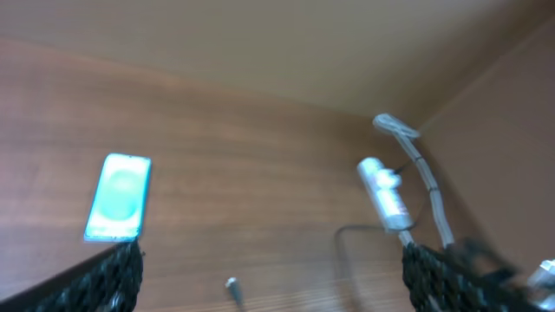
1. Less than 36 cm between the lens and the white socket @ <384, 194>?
No
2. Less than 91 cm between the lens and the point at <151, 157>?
Yes
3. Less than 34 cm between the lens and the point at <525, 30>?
No
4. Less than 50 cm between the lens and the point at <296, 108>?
No
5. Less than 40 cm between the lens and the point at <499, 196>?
No
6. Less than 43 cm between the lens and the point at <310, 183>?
No
